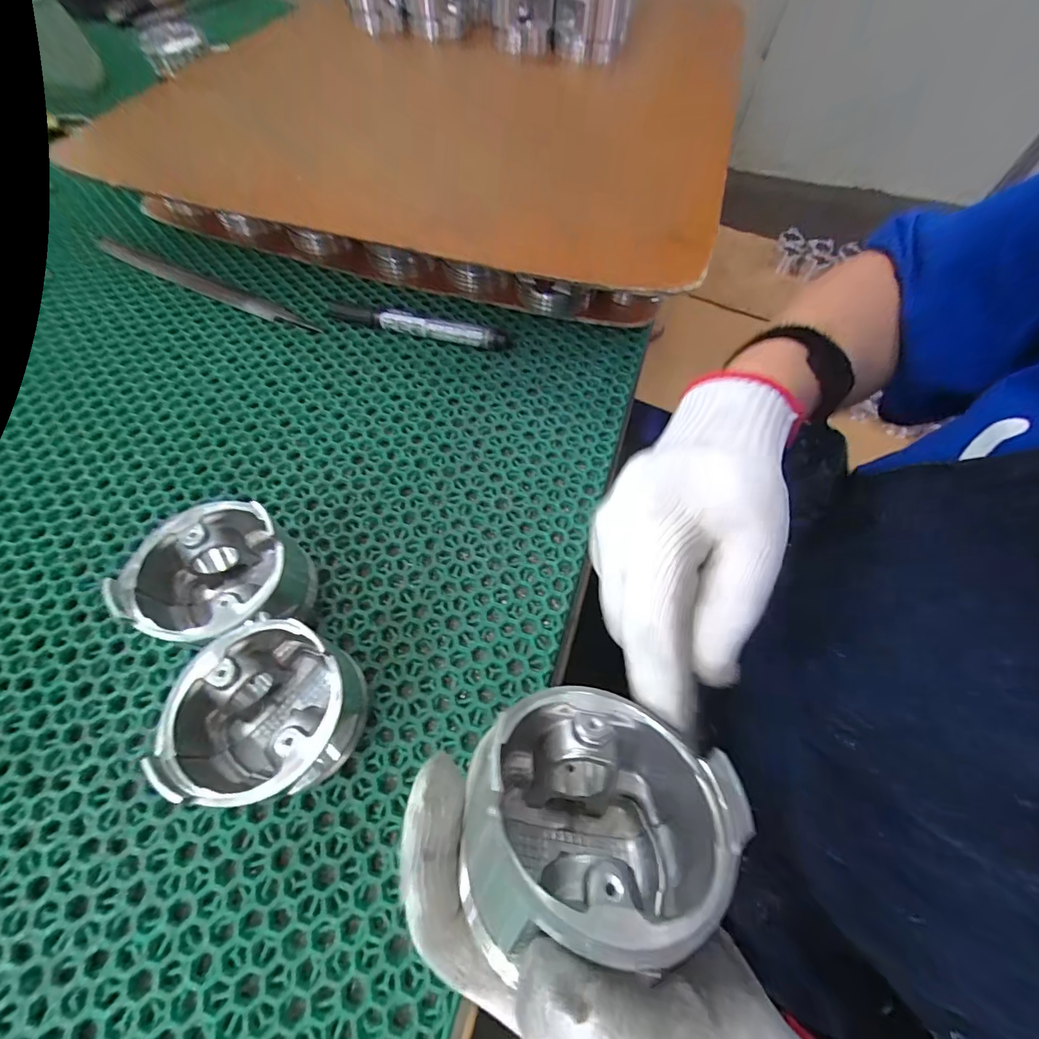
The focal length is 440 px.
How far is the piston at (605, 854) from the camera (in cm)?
13.8
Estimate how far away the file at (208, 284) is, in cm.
37.9
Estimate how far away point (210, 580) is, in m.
0.201
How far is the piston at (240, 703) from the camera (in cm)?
20.4
